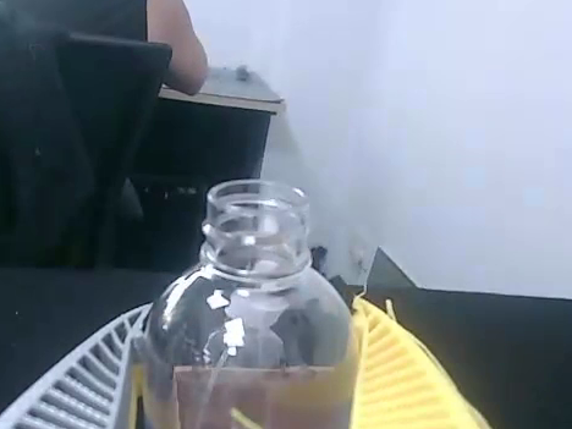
1. Estimate the camera's range to the spot at <273, 301>. Tell me briefly.
Maybe 0.11 meters.
2. how far away is the spot at <432, 12> from the camera in this shot
Tell me briefly.
Depth: 1.34 meters.
3. Is the spot at <291, 67> further back in the scene than the spot at <396, 245>? Answer yes or no.
Yes
4. I want to know how far the spot at <458, 241> is from the camera. Tell me briefly.
Roughly 1.19 meters.
5. Say the depth of the spot at <226, 130>. Answer in a sentence.
It's about 1.61 meters away.
6. How far off is the spot at <319, 168> from whoever took this picture? Tell me briefly.
Maybe 1.73 meters.
7. Give the 3D distance separating the spot at <273, 301> and the spot at <432, 12>. Answer in a sentence.
They're about 1.37 meters apart.
